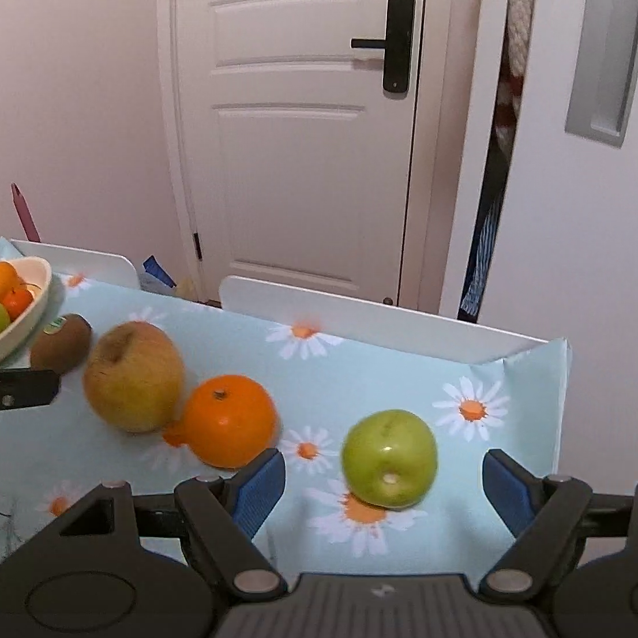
1. Which side should I shove the kiwi near (63, 345) from, left or right, so it slides out of the frame across the closer side edge?
right
2. Working up from the photo's lower edge, would the kiwi near (63, 345) be met sooner than the green apple near (390, 451)?
no
3. Would a robot be mistaken if it reported that the green apple near (390, 451) appears right of the kiwi near (63, 345) in the camera image?
no
4. Between the light blue daisy cloth near (27, 462) and the image centre, which has the larger pixel x-coordinate, the object or the centre?
the centre
